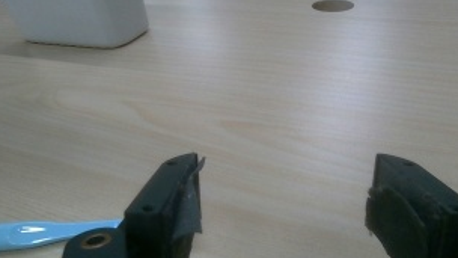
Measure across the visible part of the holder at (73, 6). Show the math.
True span ≈ 13.9 cm
Opposite edges: (8, 10), (145, 10)
Span in the image = 145 - 8 = 137 px
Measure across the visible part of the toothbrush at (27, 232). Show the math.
True span ≈ 1.3 cm
Opposite edges: (27, 222), (29, 248)
Span in the image = √((29 - 27)² + (248 - 222)²) = 26 px
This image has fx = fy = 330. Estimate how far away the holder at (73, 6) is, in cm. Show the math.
Distance = focal length · true span / span in the image = 330 · 13.9 / 137 = 33.5 cm
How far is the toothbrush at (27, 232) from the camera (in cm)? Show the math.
Distance = focal length · true span / span in the image = 330 · 1.3 / 26 = 16.5 cm
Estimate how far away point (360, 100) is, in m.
0.233
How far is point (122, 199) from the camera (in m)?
0.175
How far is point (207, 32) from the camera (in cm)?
35.1
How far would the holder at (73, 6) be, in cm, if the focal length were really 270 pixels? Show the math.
Distance = focal length · true span / span in the image = 270 · 13.9 / 137 = 27.4 cm
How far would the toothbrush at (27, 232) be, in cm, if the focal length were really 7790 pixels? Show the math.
Distance = focal length · true span / span in the image = 7790 · 1.3 / 26 = 389.5 cm
